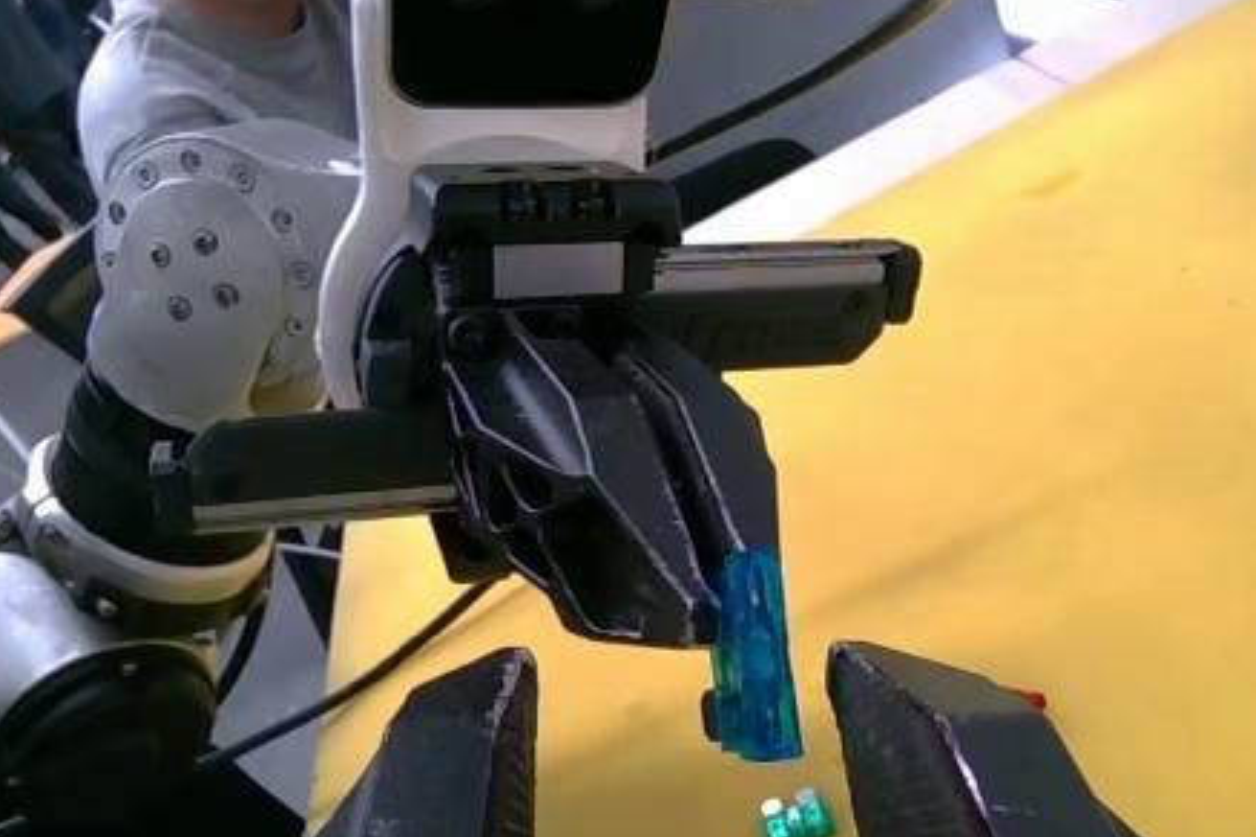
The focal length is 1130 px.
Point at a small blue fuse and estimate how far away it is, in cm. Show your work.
Position in the image: (751, 654)
Opposite edges: (732, 552), (756, 761)
Size in pixels = √((756 − 732)² + (761 − 552)²) = 210 px
Physical size ≈ 1.8 cm
Depth = focal length × physical size ÷ size in pixels = 1130 × 1.8 ÷ 210 = 9.7 cm
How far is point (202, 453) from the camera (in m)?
0.156
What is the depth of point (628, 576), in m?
0.105
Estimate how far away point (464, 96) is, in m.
0.163
